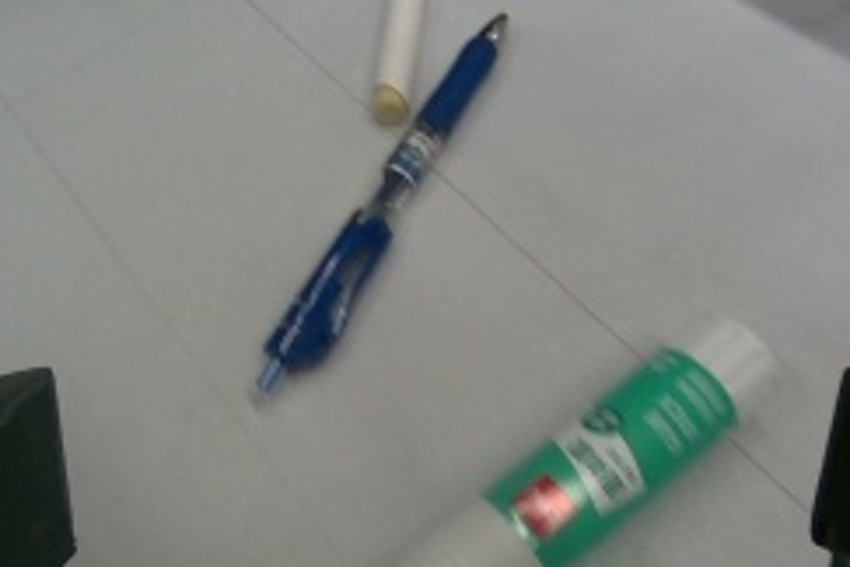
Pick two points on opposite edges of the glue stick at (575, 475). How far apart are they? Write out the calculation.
True span ≈ 2.3 cm
Edge pixels: (549, 442), (616, 526)
Span in the image = √((616 − 549)² + (526 − 442)²) = 107 px
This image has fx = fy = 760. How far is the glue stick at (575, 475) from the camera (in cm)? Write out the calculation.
Depth = focal length × true span / span in the image = 760 × 2.3 / 107 = 16.3 cm
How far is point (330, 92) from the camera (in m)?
0.253
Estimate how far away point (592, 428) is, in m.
0.167
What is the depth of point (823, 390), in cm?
18.8
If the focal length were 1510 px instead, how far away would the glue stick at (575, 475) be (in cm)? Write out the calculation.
Depth = focal length × true span / span in the image = 1510 × 2.3 / 107 = 32.5 cm
